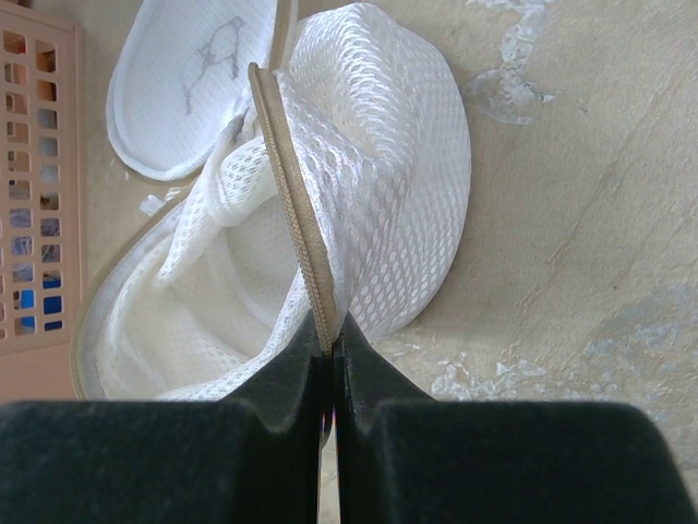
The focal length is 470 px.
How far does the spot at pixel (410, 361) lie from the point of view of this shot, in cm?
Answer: I'd say 22.2 cm.
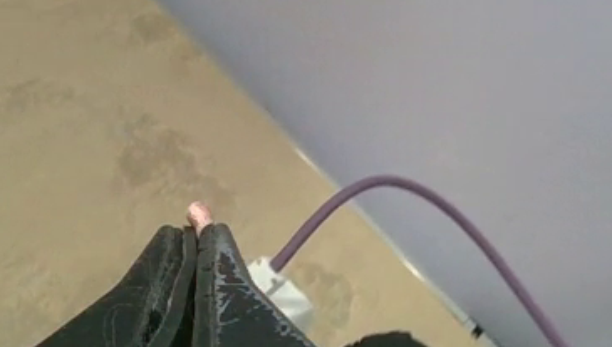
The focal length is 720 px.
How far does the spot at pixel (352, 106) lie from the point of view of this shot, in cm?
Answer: I'd say 77.2 cm.
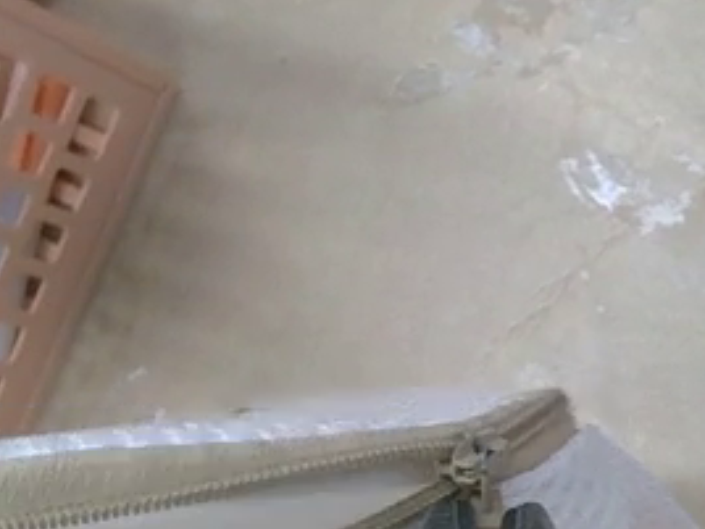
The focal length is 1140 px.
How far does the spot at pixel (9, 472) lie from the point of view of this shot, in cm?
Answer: I'd say 14.6 cm.
